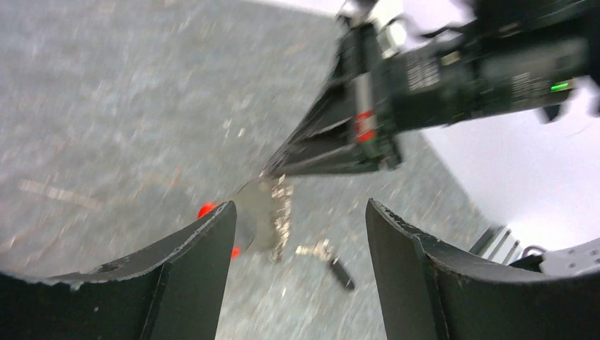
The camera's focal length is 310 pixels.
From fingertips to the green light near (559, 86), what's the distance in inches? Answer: 6.4in
